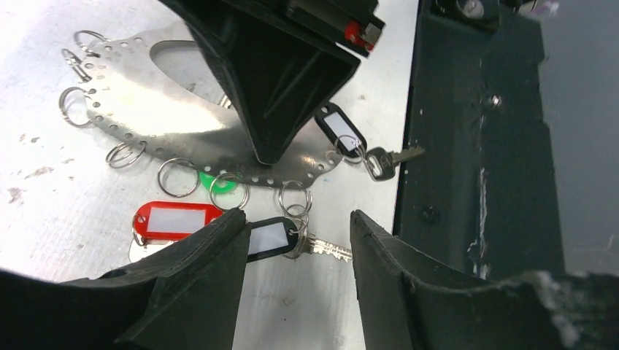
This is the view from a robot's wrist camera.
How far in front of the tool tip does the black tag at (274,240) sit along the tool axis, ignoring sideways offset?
0.8cm
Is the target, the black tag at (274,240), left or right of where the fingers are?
left
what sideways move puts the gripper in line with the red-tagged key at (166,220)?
left: 7.5cm
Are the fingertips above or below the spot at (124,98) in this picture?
below
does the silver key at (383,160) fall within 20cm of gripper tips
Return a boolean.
true
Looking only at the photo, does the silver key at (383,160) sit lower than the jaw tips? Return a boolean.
false
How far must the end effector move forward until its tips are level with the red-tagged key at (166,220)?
1.2cm
